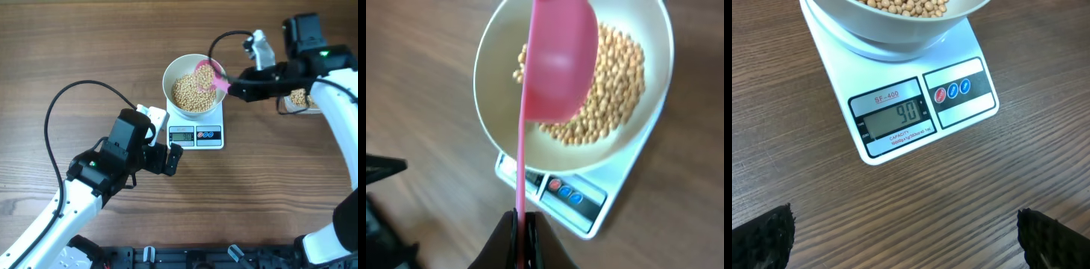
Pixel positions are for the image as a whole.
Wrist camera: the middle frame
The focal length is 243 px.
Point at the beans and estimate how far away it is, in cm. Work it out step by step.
Location: (614, 89)
Edges: (570, 145), (632, 40)
Size in pixels = √((632 − 570)² + (145 − 40)²) = 122 px
True size ≈ 10.8 cm
Depth = focal length × true size / size in pixels = 243 × 10.8 / 122 = 21.5 cm
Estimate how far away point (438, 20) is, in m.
0.43
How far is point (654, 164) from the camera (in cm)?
23.9
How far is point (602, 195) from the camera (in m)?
0.25
